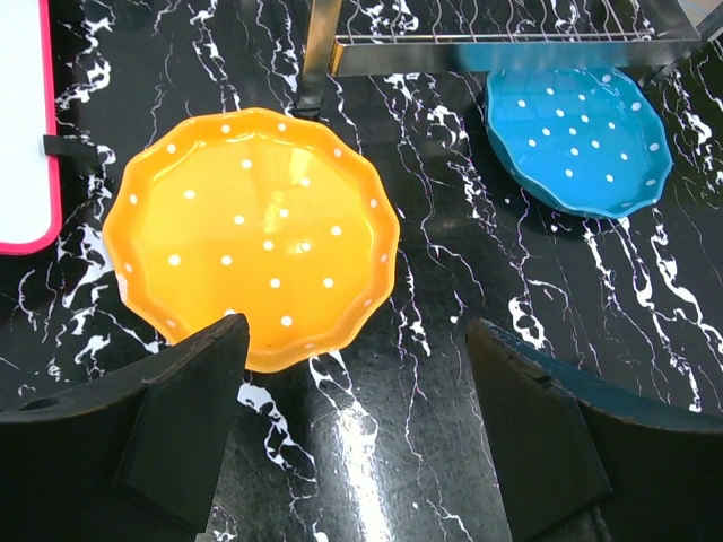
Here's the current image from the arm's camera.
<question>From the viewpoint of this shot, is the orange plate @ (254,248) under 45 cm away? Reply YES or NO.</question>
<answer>YES.</answer>
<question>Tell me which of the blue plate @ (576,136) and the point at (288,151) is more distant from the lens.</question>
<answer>The blue plate @ (576,136).</answer>
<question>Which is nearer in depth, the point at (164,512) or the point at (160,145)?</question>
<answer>The point at (164,512).</answer>
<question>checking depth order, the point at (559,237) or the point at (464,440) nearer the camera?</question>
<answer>The point at (464,440).</answer>
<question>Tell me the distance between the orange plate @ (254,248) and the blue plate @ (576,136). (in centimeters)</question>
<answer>About 32.6 cm.</answer>
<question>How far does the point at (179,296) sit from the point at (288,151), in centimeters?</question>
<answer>About 13.7 cm.</answer>
